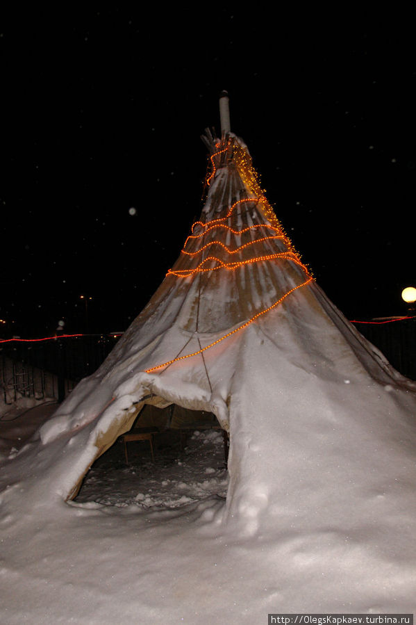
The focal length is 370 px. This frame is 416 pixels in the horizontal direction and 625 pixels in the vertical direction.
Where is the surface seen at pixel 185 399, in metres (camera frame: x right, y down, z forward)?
(-0.20, 0.78, 3.31)

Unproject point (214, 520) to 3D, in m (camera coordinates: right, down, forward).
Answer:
(0.05, 1.55, 2.76)

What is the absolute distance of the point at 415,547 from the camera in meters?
2.11

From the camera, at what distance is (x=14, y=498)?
128 inches

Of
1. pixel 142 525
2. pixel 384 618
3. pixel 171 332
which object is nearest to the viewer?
pixel 384 618

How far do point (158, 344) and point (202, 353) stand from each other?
51 centimetres

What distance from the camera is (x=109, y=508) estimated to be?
325 cm

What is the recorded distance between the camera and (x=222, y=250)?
14.1ft

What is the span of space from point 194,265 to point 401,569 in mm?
3344

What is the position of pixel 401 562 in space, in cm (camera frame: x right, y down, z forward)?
(108, 139, 204)

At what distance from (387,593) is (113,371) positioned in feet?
9.64

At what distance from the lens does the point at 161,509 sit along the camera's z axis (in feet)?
10.8

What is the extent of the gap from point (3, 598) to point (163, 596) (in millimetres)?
1019

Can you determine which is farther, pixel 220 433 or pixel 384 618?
pixel 220 433

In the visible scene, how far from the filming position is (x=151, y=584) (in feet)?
7.45

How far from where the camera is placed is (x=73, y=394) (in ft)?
14.6

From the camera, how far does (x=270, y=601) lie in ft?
6.68

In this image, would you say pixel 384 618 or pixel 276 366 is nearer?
pixel 384 618

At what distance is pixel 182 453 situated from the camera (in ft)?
17.4

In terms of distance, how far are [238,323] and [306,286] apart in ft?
2.96

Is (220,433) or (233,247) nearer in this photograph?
(233,247)

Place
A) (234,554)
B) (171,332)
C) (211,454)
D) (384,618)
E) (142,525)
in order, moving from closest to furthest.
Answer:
(384,618)
(234,554)
(142,525)
(171,332)
(211,454)

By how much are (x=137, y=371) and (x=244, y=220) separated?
219 centimetres
